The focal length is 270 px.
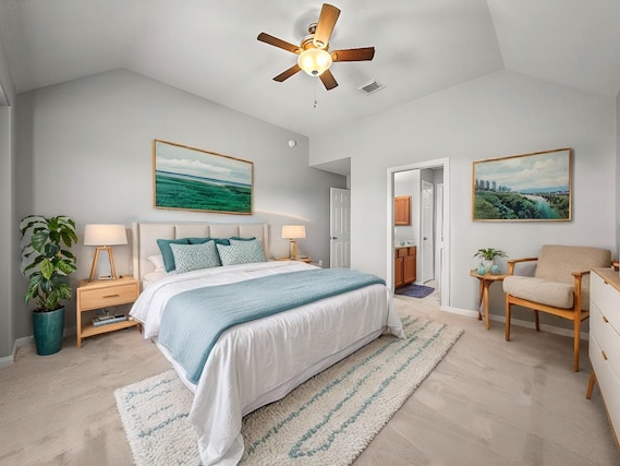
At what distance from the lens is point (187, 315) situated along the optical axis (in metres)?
1.85

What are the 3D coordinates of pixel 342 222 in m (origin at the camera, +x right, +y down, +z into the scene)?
(0.75, -0.25, 6.20)

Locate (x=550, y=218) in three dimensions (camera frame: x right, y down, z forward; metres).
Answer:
(2.65, -0.16, 3.00)

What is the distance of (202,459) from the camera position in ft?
4.42

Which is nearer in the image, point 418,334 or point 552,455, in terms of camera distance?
point 552,455

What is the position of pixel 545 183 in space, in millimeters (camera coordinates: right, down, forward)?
(2628, -547, 3040)

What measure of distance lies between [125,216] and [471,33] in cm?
420

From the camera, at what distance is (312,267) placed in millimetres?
3475

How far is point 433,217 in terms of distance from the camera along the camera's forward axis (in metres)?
5.95

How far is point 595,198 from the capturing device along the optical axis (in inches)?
110

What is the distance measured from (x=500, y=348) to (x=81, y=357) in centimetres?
391

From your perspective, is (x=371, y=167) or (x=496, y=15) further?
(x=371, y=167)

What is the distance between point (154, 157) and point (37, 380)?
2.51 m

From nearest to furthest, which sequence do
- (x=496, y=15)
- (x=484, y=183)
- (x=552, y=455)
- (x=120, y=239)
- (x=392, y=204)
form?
(x=552, y=455), (x=496, y=15), (x=120, y=239), (x=484, y=183), (x=392, y=204)

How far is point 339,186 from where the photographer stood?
20.8 feet

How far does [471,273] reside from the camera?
3.27 m

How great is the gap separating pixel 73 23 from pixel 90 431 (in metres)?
2.97

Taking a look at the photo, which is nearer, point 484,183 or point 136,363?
point 136,363

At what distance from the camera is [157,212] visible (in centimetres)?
355

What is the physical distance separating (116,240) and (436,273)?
5798 millimetres

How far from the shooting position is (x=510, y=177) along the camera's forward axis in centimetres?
325

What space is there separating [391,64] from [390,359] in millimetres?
3142

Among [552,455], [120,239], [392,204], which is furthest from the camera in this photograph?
[392,204]
